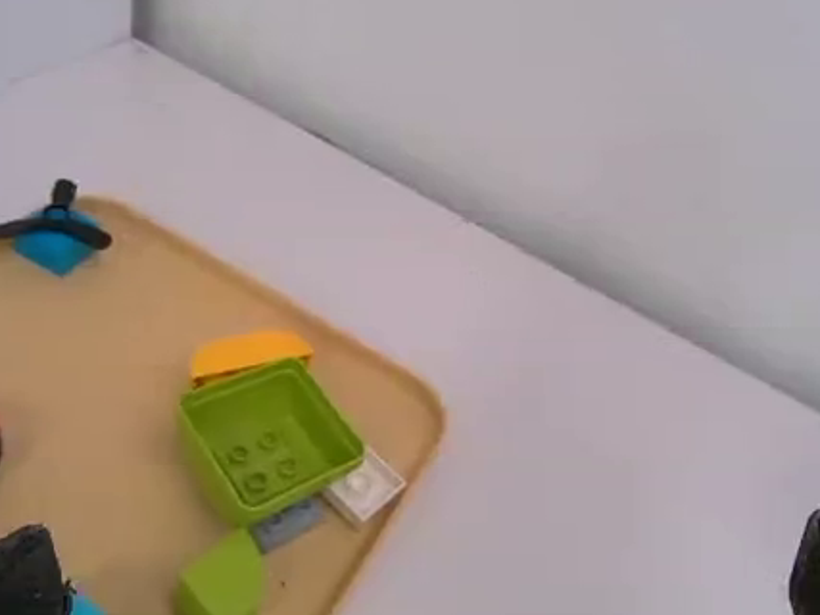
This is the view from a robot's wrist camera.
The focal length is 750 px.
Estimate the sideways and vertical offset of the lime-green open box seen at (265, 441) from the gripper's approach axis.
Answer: 0.074 m left and 0.144 m down
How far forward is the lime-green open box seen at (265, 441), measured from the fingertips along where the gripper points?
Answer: 0.210 m
